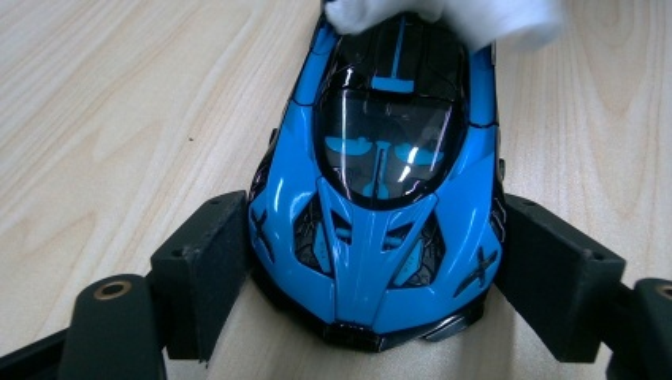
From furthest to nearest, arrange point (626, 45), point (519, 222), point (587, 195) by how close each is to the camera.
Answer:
1. point (626, 45)
2. point (587, 195)
3. point (519, 222)

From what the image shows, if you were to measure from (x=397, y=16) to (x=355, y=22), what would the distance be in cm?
1.3

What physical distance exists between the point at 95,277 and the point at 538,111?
0.165m

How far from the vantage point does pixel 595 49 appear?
0.143m

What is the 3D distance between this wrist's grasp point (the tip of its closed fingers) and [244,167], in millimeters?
47

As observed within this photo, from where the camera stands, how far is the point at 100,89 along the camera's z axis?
0.147 m

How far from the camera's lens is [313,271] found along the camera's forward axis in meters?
0.079

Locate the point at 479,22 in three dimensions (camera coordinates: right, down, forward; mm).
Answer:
(38, -44, 90)

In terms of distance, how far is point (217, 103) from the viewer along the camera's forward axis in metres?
0.140

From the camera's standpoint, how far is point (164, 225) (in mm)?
115

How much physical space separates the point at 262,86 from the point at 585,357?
13.3 centimetres

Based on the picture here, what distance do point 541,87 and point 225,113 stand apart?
0.411 ft

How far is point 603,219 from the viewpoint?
10.8 centimetres

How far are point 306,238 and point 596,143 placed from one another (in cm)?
11.1

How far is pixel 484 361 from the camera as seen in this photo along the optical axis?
0.092 metres

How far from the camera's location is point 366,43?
96 millimetres

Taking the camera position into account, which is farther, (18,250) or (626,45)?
(626,45)

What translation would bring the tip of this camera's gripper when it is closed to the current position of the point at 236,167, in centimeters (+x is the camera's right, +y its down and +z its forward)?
(-4.6, -1.6, 1.1)

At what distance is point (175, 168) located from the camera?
4.96 inches

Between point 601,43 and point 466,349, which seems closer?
point 466,349

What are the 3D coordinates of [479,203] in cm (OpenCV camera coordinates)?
(3.3, 0.3, 8.0)

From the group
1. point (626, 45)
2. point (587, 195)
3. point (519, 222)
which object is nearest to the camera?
point (519, 222)

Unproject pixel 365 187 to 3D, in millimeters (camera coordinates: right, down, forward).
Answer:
(7, -1, 83)

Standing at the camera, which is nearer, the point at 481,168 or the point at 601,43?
the point at 481,168

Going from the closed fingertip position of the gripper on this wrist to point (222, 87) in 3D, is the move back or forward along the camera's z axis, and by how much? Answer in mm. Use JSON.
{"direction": "forward", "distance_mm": 30}

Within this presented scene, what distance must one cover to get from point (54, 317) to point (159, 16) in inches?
5.53

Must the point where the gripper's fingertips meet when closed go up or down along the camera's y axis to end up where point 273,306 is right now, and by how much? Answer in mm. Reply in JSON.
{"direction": "down", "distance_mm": 27}
